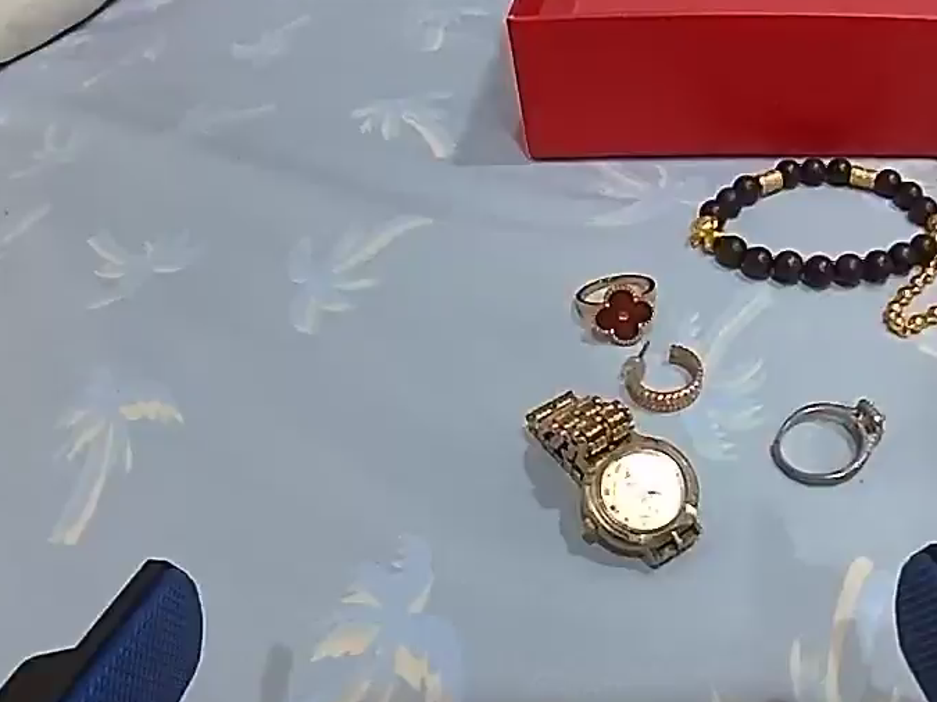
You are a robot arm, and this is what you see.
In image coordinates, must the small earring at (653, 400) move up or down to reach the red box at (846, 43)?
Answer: Up.
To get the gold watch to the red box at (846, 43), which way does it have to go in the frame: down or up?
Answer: Up.
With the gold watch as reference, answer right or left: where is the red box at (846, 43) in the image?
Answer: Right.
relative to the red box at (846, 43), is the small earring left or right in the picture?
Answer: Left.
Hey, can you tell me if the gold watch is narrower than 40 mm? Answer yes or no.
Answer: Yes.
